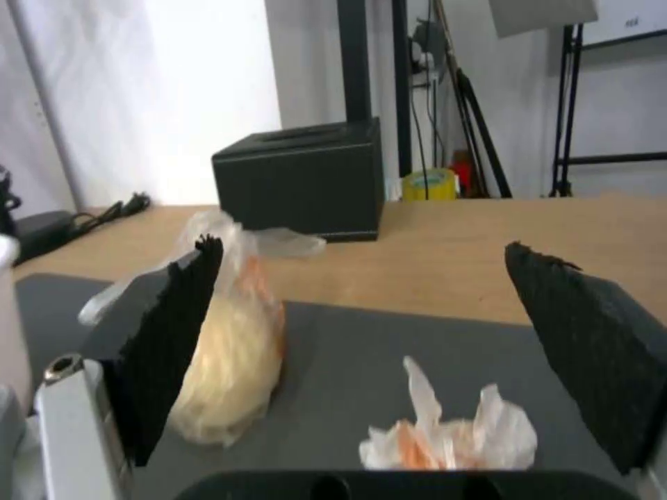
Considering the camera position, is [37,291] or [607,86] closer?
[37,291]

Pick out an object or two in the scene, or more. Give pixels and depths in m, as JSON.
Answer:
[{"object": "crumpled white tissue", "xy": [451, 438], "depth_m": 0.156}, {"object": "knotted bag", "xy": [229, 362], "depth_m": 0.197}]

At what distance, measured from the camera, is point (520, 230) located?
368mm

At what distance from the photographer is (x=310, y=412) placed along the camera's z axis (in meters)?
0.214

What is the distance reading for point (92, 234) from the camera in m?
0.595

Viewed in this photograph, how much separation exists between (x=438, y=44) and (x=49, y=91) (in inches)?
74.50

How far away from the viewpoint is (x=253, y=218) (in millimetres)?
420

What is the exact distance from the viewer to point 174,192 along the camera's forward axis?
2.207ft

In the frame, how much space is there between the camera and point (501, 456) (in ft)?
0.502

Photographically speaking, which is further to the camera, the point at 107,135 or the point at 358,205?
the point at 107,135

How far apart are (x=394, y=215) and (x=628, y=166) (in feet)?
9.406

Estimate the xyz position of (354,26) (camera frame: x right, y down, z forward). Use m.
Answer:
(0.033, -0.286, 0.576)

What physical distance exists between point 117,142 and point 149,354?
0.755m

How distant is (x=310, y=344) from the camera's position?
0.870 feet

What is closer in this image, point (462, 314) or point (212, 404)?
point (212, 404)

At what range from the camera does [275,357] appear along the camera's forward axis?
0.733 ft

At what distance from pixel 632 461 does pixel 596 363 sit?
1.7cm

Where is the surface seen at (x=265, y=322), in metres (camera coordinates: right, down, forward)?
(-0.046, 0.036, 0.223)
